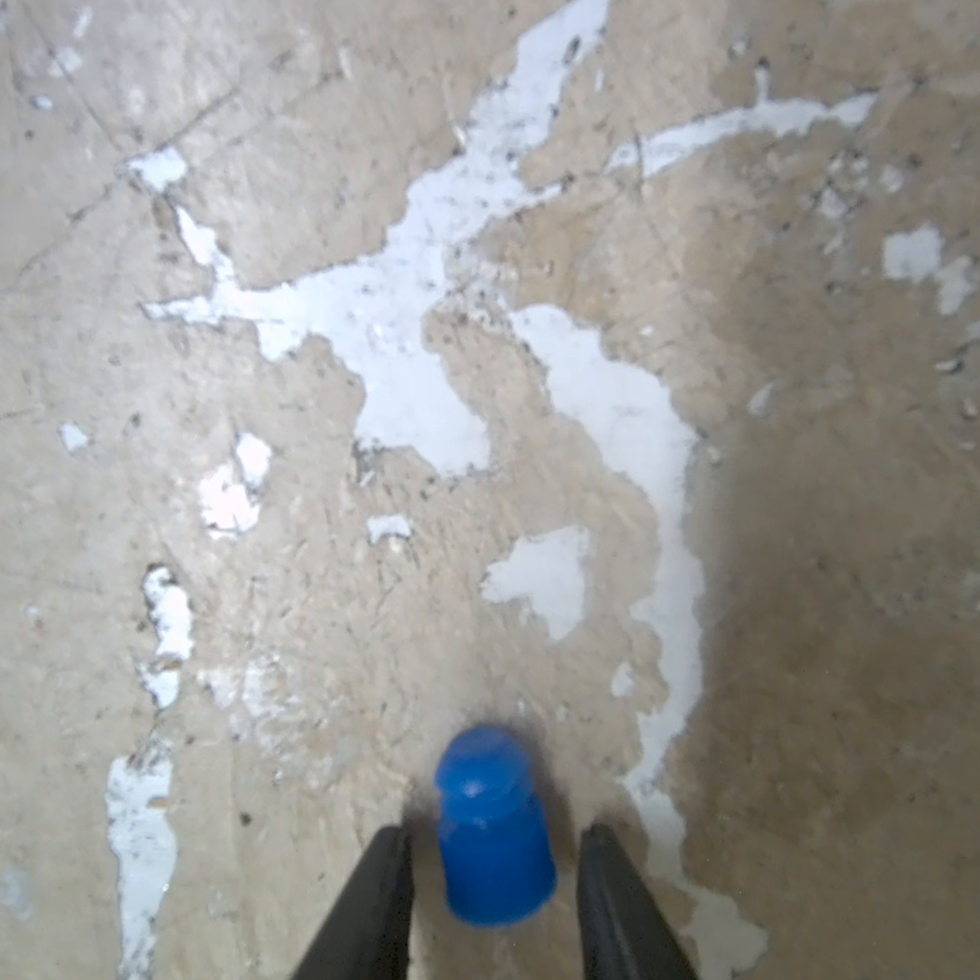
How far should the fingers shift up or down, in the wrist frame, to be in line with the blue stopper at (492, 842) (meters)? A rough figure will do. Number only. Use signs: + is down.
-0.01
